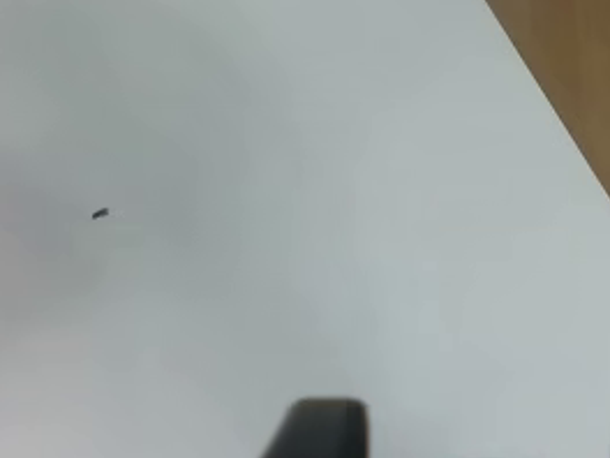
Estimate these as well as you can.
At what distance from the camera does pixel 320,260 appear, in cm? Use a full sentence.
From where the picture was taken, pixel 320,260 is about 51.2 centimetres away.
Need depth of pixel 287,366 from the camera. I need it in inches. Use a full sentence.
Seen from the camera, pixel 287,366 lies at a depth of 19.0 inches.
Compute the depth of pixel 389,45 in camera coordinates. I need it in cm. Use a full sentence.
Pixel 389,45 sits 59.7 centimetres from the camera.
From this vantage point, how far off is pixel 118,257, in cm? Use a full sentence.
In camera coordinates, pixel 118,257 has a depth of 46.1 centimetres.
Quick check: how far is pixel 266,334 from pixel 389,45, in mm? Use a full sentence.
The real-world distance between pixel 266,334 and pixel 389,45 is approximately 169 millimetres.
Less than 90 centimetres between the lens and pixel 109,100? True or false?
True
